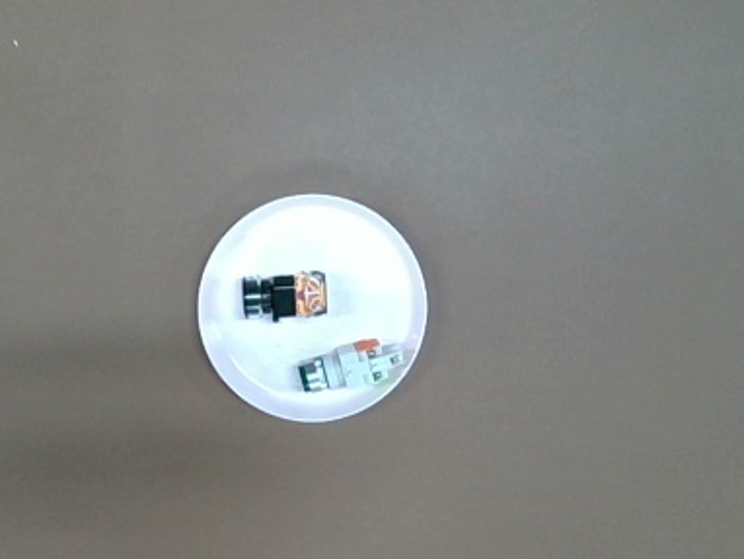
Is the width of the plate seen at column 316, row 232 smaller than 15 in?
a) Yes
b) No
a

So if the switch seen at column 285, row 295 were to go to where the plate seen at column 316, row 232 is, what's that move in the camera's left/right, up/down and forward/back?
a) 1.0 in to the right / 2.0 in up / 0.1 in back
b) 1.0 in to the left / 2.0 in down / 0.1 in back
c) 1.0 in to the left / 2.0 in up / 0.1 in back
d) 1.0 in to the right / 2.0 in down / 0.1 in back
a

